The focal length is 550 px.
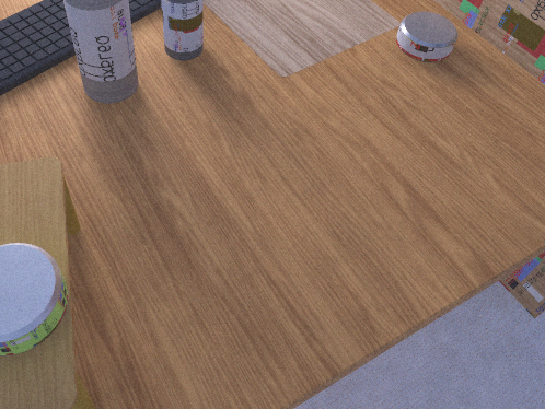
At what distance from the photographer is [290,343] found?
0.558 m

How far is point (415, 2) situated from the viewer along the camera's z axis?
915mm

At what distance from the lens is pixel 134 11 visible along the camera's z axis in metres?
0.814

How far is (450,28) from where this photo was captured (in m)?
0.823

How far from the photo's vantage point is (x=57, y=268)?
433 mm

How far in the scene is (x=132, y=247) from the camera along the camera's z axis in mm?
599

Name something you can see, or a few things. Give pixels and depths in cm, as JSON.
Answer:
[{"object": "can", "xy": [426, 36], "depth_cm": 80.7}]
